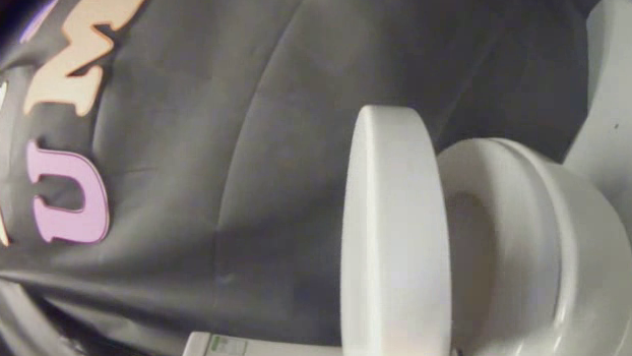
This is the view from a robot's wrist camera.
Operator: Which has the lower depth value, point <442, 67> or point <239, 153>?
[A] point <239, 153>
[B] point <442, 67>
Robot: [B]
Operator: What is the distance between the camera and point <453, 116>?
[A] 64.2 centimeters
[B] 101.7 centimeters
Robot: [A]
Operator: Could you tell me how far apart point <356, 97> and point <269, 91> really are?
[A] 17.5 centimeters
[B] 64.3 centimeters
[C] 33.5 centimeters
[D] 123.4 centimeters
Robot: [A]
